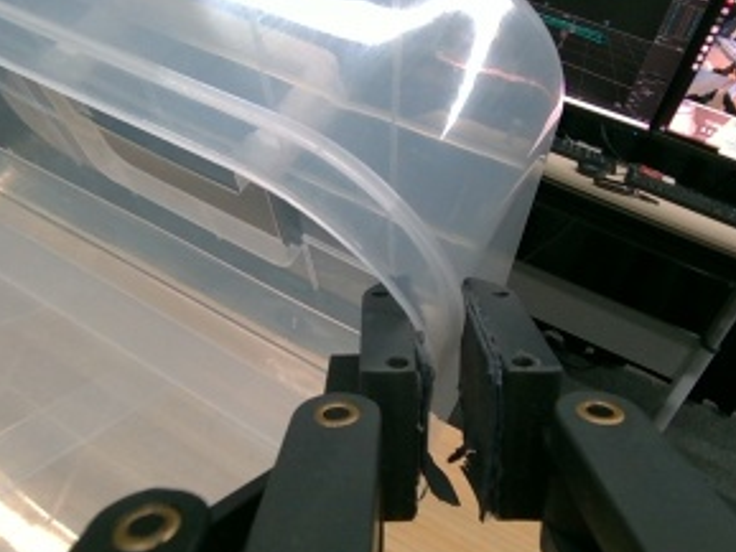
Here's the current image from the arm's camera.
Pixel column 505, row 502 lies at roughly 8.0 cm from the camera.
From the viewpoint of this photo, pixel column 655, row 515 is 5.4 cm away.
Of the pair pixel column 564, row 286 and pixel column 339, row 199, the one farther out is pixel column 564, row 286.
